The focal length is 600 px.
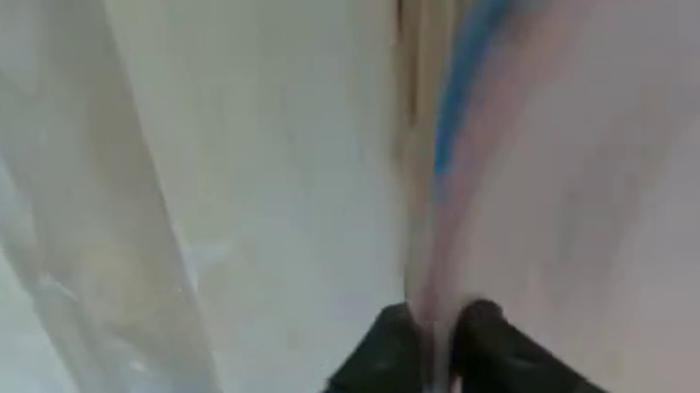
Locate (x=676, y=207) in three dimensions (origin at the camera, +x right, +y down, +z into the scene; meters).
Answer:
(0.070, 0.002, 0.125)

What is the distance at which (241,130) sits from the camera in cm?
12.2

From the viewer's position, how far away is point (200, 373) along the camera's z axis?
16.6 cm

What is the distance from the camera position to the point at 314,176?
0.416 feet

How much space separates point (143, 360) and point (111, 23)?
0.095 metres

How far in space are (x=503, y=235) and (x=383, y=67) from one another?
0.159 ft

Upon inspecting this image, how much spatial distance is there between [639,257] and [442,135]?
0.056m

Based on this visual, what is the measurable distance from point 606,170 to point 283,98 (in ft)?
0.221

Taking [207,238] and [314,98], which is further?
[207,238]

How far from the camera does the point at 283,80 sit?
115 mm

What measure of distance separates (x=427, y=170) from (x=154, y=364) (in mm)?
97

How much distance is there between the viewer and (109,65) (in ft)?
0.383

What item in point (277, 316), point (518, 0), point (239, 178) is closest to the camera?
point (518, 0)

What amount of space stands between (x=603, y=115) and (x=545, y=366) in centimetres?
6.0

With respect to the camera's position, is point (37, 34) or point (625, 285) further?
point (625, 285)

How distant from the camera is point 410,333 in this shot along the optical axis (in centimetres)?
8.9

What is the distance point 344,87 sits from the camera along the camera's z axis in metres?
0.115

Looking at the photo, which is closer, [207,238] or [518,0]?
[518,0]

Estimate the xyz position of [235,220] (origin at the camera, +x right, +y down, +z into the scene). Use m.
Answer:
(-0.026, 0.006, 0.135)

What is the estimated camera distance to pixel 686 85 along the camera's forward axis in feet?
0.363

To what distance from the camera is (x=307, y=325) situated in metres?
0.152

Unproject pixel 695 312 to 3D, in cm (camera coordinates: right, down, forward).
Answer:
(8.5, 2.9, 14.1)

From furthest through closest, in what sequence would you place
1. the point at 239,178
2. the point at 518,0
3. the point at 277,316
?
1. the point at 277,316
2. the point at 239,178
3. the point at 518,0
